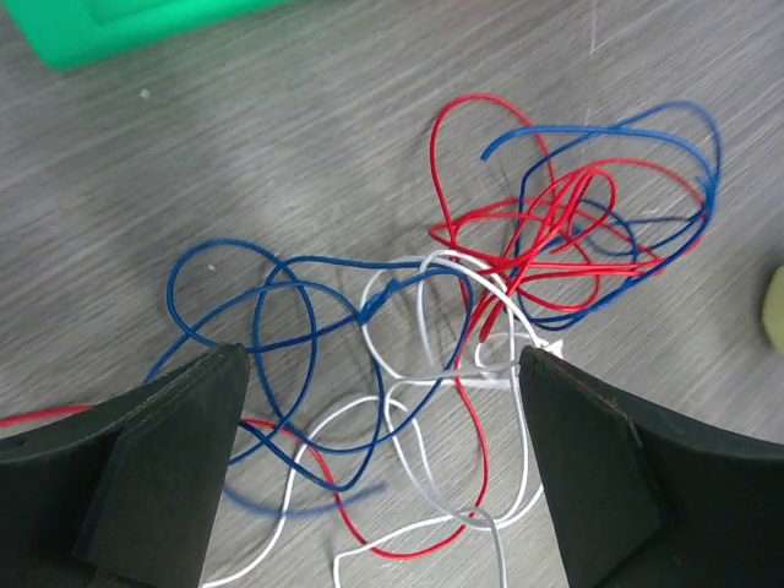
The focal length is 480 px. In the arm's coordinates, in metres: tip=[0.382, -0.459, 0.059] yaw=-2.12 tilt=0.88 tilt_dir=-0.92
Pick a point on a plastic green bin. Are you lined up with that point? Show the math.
Plastic green bin: pixel (71, 33)
Going straight down, the gripper lands at: (342, 337)
Gap right in the image ≈ -0.078 m
Gap up in the image ≈ 0.084 m
Image right, in the arm's axes = (cos(yaw), sin(yaw)) = (cos(-2.12), sin(-2.12)) = (-0.522, -0.853)
Image up, in the arm's axes = (-sin(yaw), cos(yaw)) = (0.853, -0.522)
Move = gap right × image right + gap up × image up = -0.078 × (-0.522, -0.853) + 0.084 × (0.853, -0.522) = (0.112, 0.023) m
Goal = tip + move = (0.382, -0.459) + (0.112, 0.023) = (0.494, -0.436) m
Length of the move = √(0.112² + 0.023²) = 0.114 m
Lined up (within 0.02 m)? 0.114 ≥ 0.02, so no
